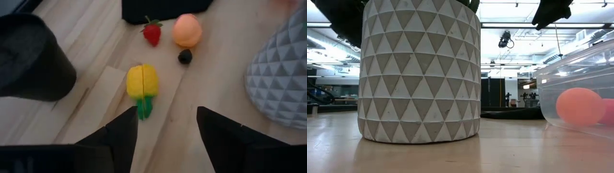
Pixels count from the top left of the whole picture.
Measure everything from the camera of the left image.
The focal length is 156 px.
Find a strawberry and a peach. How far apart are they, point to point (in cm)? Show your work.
Strawberry: pixel (152, 33), depth ~ 27.1 cm
Peach: pixel (187, 30), depth ~ 24.3 cm
Offset across the image ~ 5.6 cm
Depth offset = 27.1 - 24.3 = 2.8 cm
Straight-line distance = sqrt(offset across the image**2 + depth offset**2) = sqrt(5.6**2 + 2.8**2) = 6.3 cm
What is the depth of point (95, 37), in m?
0.314
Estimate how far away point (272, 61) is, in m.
0.167
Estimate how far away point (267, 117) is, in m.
0.220
